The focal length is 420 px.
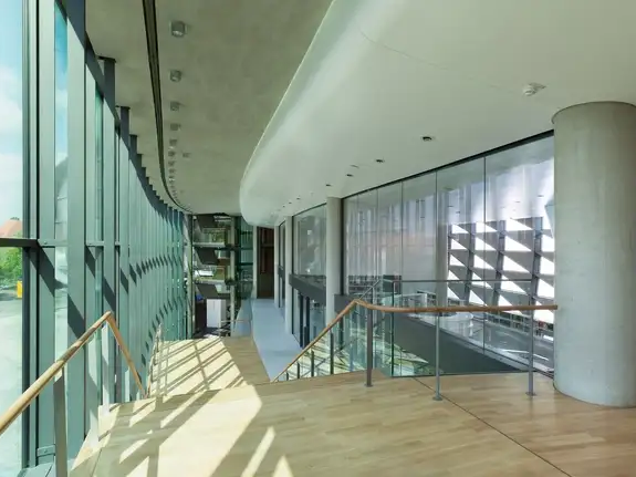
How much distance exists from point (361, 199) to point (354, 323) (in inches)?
166

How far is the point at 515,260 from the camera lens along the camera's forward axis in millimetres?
8941

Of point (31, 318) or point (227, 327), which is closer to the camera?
point (31, 318)

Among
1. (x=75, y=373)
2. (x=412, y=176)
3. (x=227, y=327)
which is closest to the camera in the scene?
(x=75, y=373)

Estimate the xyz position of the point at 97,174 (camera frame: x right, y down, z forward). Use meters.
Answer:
(-2.70, -0.79, 5.24)

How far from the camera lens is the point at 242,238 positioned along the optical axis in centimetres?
3319

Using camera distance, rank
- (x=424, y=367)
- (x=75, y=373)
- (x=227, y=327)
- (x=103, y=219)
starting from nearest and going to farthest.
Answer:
1. (x=75, y=373)
2. (x=103, y=219)
3. (x=424, y=367)
4. (x=227, y=327)

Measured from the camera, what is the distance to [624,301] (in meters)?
3.61

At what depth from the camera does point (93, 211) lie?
15.7 ft

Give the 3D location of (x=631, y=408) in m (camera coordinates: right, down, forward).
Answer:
(2.73, 1.48, 3.61)

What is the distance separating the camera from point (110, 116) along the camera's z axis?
528 centimetres

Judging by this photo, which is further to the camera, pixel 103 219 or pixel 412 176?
pixel 412 176

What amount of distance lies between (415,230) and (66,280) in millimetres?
6957

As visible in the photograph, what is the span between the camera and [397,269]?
967 centimetres

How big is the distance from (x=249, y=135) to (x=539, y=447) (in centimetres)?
678

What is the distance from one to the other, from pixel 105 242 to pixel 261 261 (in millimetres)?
26424

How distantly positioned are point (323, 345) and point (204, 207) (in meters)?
16.6

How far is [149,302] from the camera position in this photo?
1126 cm

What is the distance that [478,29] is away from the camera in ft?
8.24

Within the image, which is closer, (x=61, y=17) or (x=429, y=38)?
(x=429, y=38)

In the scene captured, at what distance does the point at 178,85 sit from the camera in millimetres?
5564

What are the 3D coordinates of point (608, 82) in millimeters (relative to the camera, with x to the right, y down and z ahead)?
(2236, -1199, 3182)

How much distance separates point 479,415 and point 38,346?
3.43 m
